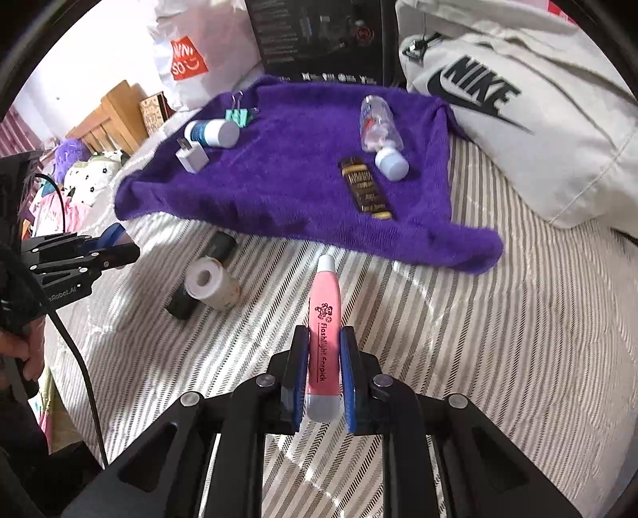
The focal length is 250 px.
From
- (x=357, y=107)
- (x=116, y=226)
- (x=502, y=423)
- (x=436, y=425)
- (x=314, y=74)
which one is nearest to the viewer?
(x=436, y=425)

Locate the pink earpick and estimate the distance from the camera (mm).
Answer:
(327,314), 120 mm

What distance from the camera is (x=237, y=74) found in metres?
0.31

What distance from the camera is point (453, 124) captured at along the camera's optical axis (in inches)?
8.40

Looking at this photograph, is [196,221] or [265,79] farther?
[265,79]

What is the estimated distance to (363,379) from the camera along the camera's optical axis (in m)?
0.08

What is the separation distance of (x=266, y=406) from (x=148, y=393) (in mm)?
157

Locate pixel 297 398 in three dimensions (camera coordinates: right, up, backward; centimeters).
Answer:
(-0.9, -4.1, -7.1)

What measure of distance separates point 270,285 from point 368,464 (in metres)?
0.14

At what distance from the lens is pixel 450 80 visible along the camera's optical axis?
0.585 feet

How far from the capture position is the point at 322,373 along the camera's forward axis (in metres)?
0.11

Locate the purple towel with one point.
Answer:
(278, 191)

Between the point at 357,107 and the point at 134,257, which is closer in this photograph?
the point at 134,257

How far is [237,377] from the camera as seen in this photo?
145 millimetres

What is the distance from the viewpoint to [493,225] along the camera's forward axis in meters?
0.17

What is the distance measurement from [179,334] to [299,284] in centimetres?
10.5

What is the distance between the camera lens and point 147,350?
16.0 cm

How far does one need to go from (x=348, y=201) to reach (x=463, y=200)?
10.4 centimetres

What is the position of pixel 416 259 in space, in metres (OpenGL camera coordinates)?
(0.058, 0.008, -0.146)
